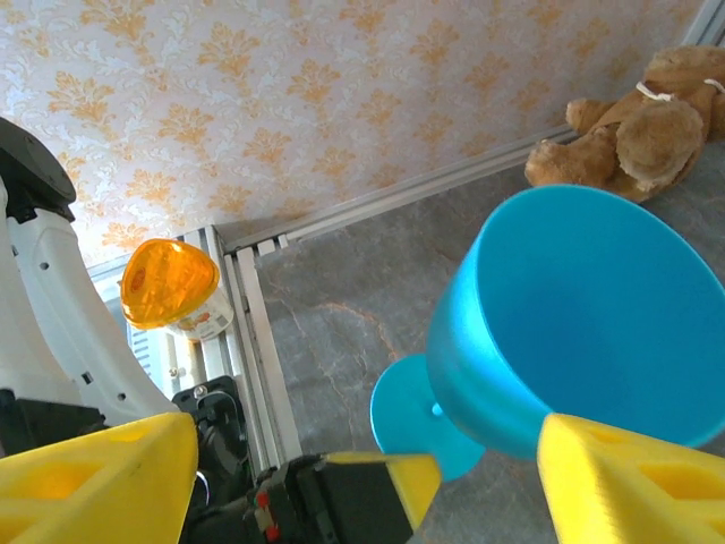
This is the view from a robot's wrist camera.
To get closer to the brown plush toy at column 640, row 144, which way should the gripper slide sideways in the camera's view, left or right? right
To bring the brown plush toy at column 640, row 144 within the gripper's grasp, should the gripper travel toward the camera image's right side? yes
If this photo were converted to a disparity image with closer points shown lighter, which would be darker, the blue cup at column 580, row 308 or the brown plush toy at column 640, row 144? the brown plush toy
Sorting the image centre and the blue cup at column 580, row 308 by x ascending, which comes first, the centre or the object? the centre
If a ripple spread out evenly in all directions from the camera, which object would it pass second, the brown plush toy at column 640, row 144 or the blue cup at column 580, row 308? the brown plush toy
